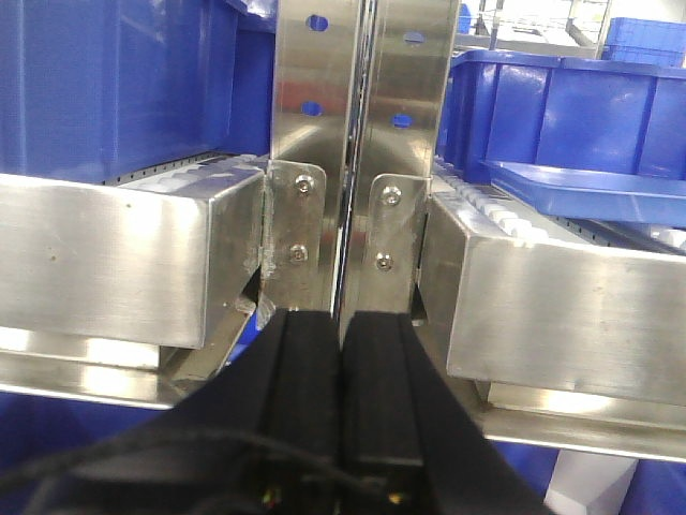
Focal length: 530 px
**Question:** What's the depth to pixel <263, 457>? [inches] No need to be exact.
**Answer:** 3 in.

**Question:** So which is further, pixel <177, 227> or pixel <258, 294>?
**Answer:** Pixel <258, 294>.

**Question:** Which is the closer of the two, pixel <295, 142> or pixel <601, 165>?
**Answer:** Pixel <295, 142>.

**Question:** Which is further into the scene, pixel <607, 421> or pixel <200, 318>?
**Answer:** Pixel <607, 421>.

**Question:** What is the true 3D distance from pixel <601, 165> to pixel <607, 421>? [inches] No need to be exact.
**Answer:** 20 in.

